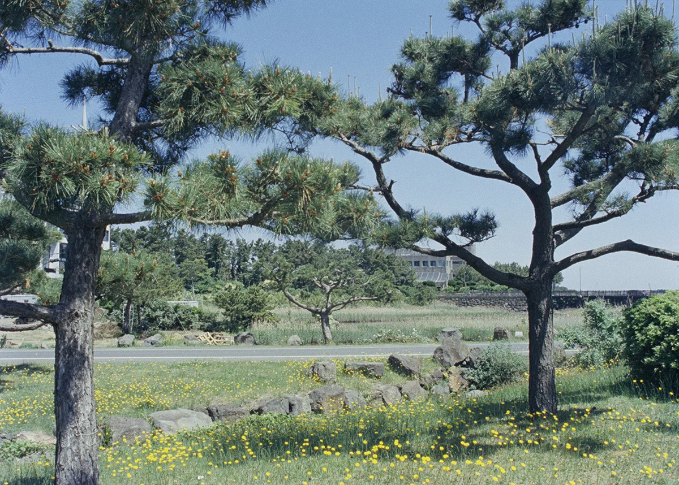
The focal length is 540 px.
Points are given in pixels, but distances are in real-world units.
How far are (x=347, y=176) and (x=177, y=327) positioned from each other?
1843cm

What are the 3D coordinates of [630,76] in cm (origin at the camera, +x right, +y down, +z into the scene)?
(306, -175, 572)

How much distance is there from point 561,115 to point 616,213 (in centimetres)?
168

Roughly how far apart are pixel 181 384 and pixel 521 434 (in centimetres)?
780

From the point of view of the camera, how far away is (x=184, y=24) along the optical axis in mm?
4801

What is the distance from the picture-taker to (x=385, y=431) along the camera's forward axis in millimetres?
7133

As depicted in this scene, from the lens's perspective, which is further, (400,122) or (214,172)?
(400,122)

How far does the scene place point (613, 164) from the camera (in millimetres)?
8562

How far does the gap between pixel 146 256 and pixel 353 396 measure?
4654mm

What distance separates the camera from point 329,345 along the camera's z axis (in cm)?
1897

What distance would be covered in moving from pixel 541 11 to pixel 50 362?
47.1 feet

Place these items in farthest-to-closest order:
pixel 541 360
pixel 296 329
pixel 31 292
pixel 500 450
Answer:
pixel 296 329 > pixel 31 292 > pixel 541 360 > pixel 500 450

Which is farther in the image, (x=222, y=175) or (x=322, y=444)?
(x=322, y=444)

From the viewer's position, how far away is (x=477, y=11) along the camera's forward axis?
7.83 metres

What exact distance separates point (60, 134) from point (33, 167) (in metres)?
0.29

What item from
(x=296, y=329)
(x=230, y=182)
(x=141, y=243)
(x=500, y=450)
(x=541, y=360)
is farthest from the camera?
(x=141, y=243)

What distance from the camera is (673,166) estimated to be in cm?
613

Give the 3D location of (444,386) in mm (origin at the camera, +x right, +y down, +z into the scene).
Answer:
(2302, 3170, 11930)

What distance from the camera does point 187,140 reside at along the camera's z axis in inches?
211

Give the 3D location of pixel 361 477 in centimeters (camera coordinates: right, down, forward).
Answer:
(20, 217, 501)

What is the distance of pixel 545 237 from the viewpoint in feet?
23.6

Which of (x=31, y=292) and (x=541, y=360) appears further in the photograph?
(x=31, y=292)

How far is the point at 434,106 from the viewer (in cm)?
785
